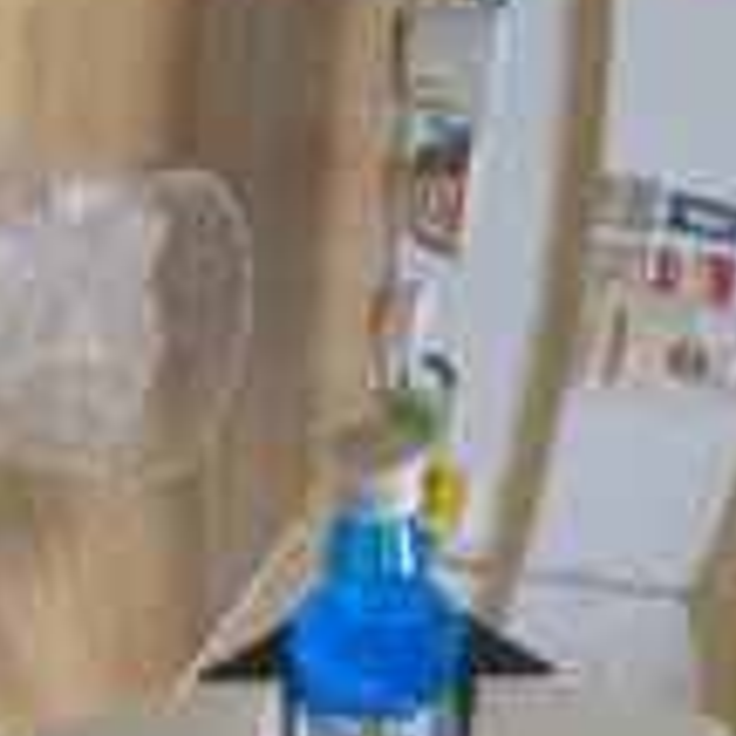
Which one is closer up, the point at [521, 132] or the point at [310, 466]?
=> The point at [310, 466].
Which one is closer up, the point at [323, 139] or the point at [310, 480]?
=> The point at [323, 139].
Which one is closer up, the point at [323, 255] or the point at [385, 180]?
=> The point at [323, 255].
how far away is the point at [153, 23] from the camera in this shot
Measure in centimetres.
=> 18.5 cm.
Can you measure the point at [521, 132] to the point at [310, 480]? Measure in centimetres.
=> 166.4 cm.
